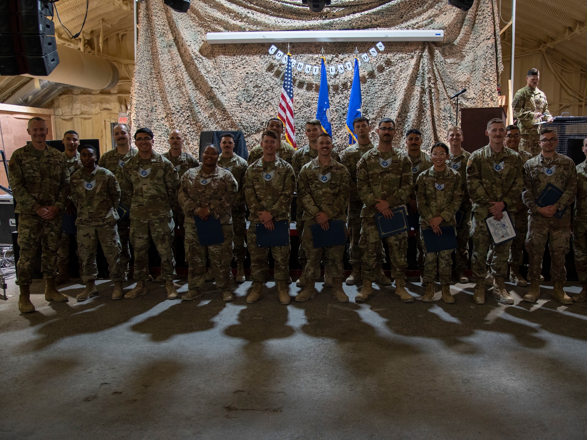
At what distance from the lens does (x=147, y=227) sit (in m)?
4.36

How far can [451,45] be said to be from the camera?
6.81 m

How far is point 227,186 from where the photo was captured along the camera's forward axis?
420 cm

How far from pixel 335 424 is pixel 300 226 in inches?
99.3

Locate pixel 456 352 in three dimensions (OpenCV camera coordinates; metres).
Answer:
(1.13, 0.92, 3.04)

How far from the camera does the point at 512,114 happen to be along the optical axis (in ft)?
21.9

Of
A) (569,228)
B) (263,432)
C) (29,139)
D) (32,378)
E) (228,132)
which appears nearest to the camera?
(263,432)

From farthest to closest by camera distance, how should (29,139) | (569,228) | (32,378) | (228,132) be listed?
(29,139) > (228,132) > (569,228) > (32,378)

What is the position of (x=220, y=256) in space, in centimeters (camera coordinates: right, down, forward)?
(-67, 34, 424)

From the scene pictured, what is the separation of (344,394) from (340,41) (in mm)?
5879

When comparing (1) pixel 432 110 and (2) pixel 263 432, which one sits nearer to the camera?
(2) pixel 263 432

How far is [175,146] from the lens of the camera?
4.97 m

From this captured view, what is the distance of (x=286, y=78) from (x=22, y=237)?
4.21 metres

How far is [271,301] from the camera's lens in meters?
4.25

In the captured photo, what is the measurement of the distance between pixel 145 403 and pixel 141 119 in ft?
17.9

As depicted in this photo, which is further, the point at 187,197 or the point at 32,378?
the point at 187,197

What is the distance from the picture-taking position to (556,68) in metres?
12.2

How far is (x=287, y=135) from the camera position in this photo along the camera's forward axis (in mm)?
6715

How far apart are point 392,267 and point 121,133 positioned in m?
3.14

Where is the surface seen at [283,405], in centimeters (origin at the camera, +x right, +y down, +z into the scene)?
(-5, 101, 247)

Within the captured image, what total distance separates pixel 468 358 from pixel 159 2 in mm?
6884

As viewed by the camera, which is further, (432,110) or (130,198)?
(432,110)

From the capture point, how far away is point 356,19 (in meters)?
7.05
